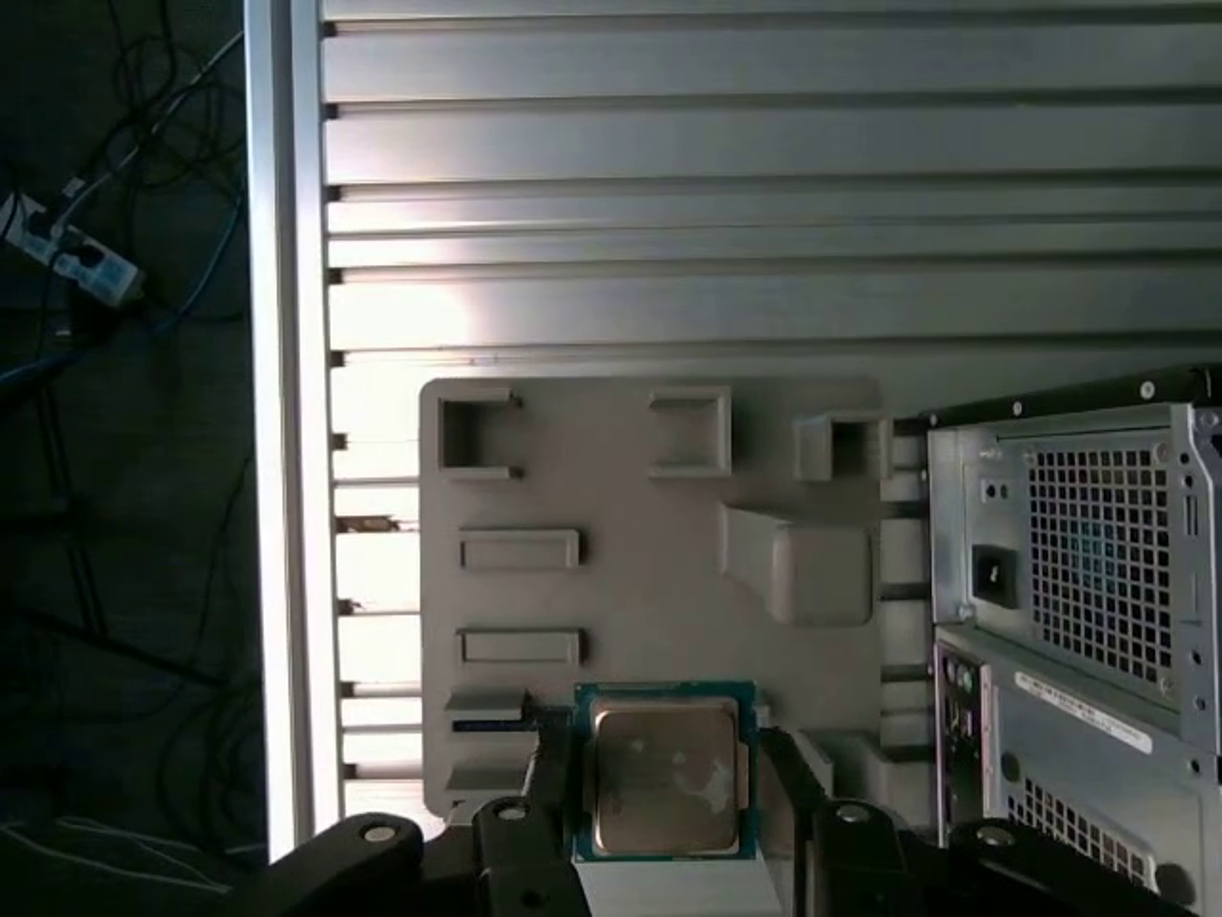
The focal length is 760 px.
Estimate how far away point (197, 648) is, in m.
1.191
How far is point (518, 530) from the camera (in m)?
0.349
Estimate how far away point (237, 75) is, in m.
1.189
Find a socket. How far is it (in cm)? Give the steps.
Location: (86, 262)
Edge pixels: (57, 271), (82, 233)
Apparent size = √((82 - 57)² + (271 - 233)²) = 45 px
Real size ≈ 7.1 cm
Depth = focal length × real size / apparent size = 760 × 7.1 / 45 = 119.9 cm
